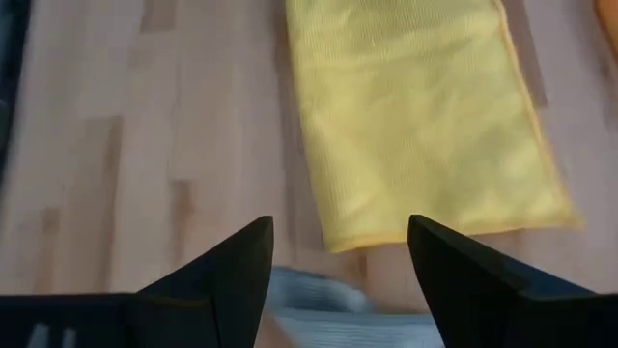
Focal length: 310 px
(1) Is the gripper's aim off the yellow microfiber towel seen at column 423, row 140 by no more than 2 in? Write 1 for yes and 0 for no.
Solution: 0
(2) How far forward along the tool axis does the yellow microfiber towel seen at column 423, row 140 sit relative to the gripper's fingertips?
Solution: 0.110 m from the fingertips.
